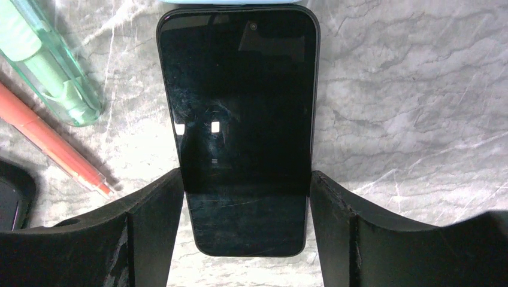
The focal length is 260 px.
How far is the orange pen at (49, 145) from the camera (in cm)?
13.0
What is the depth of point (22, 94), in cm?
13.3
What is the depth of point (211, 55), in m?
0.115
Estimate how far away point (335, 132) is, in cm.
14.0
